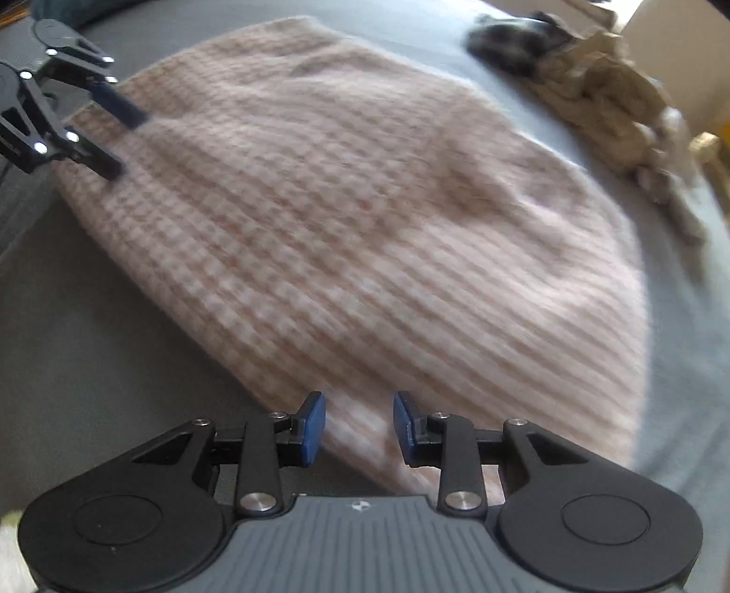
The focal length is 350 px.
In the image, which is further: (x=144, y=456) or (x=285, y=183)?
(x=285, y=183)

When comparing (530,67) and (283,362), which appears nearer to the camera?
(283,362)

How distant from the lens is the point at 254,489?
0.057m

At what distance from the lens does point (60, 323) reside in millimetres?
150

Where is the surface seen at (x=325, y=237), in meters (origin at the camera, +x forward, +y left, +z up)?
(0.176, 0.020, 0.029)

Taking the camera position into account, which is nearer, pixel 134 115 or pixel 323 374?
pixel 323 374

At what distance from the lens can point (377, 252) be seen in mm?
176

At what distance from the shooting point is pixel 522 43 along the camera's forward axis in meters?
0.382

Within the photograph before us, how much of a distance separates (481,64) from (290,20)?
0.901 feet

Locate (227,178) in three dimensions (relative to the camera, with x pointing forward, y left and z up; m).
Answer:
(0.181, 0.077, 0.067)

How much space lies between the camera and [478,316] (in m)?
0.167

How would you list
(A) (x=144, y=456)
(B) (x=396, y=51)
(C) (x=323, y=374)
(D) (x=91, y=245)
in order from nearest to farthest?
(A) (x=144, y=456)
(C) (x=323, y=374)
(D) (x=91, y=245)
(B) (x=396, y=51)

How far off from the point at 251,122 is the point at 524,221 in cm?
18.9

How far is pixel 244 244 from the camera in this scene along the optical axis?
0.169 meters

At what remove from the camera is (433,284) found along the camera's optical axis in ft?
0.558

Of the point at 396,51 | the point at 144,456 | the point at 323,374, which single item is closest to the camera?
the point at 144,456

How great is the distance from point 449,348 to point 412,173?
108mm

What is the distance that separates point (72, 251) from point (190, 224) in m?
0.096

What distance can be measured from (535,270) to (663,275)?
26.6 cm

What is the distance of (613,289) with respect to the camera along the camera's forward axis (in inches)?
8.08

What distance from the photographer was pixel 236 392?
162mm

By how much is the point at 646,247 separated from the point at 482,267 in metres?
0.297

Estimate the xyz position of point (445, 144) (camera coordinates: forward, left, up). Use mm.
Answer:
(213, -52, 100)
